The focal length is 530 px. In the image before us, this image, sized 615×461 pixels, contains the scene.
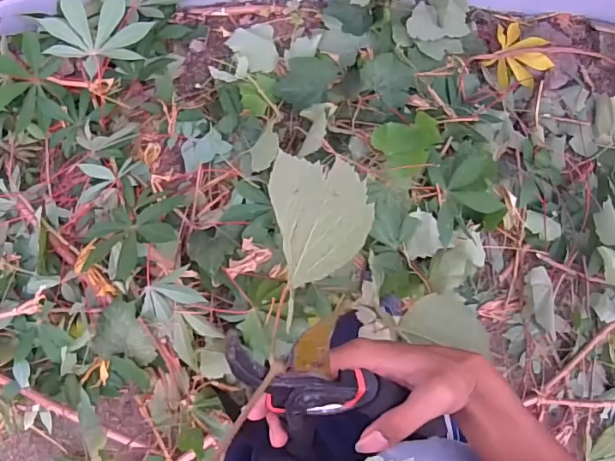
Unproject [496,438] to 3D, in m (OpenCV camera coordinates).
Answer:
(0.145, 0.146, 0.351)

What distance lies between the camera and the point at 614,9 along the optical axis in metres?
1.377

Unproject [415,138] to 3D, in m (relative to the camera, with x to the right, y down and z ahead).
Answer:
(0.272, -0.233, 1.290)

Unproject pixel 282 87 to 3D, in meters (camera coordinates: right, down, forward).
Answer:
(-0.060, -0.395, 1.424)

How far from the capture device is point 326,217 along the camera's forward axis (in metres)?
0.313

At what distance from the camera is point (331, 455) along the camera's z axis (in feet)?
1.178

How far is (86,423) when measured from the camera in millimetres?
952

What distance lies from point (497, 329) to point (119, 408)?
1.074 meters

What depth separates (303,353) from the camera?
27.4 centimetres

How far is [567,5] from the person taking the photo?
1.409m

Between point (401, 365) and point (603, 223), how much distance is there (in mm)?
1252

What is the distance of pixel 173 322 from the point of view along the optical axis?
1.270 meters

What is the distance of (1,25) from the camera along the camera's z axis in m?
1.259

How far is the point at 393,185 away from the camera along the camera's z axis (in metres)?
1.330
